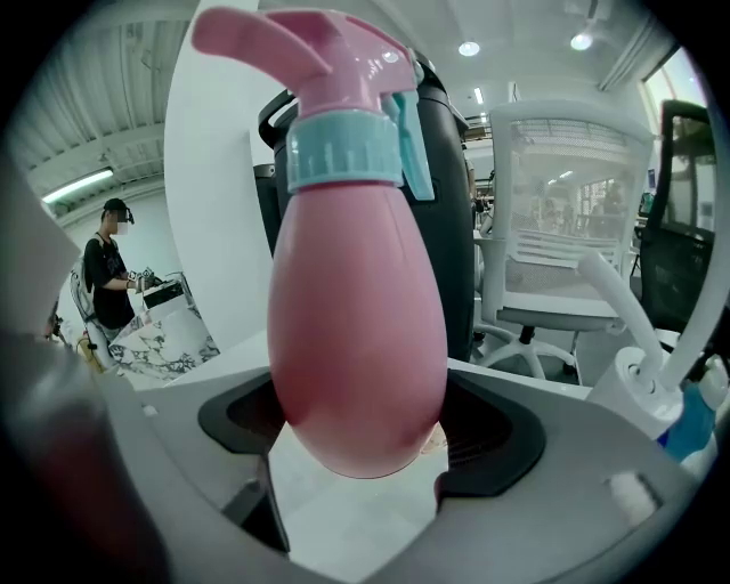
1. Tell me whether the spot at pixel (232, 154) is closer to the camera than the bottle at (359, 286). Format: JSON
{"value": false}
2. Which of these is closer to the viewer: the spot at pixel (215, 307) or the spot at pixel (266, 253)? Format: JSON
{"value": "spot at pixel (215, 307)"}
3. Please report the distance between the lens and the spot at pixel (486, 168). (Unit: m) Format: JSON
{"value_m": 3.697}
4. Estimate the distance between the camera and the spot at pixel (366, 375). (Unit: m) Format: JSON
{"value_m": 0.045}
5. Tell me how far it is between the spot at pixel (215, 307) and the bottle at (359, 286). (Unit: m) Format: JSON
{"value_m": 0.505}
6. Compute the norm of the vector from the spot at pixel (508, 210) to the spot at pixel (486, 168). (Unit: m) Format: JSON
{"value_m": 5.565}
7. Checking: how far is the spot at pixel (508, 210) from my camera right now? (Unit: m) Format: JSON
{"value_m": 0.327}
